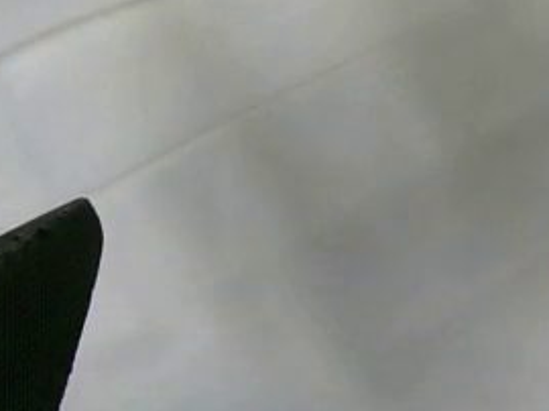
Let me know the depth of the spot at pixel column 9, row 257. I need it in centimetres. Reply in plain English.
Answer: Its depth is about 11.8 centimeters.
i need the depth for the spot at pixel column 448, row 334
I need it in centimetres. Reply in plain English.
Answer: Approximately 29.8 centimeters.
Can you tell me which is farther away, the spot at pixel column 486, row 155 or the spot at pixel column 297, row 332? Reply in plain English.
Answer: The spot at pixel column 297, row 332, it's more distant.
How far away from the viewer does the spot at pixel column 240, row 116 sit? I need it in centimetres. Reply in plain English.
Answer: That's 26.4 centimeters.
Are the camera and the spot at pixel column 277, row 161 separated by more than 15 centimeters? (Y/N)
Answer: Y
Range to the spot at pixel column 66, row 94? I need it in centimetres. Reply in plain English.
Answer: Maybe 26.9 centimeters.
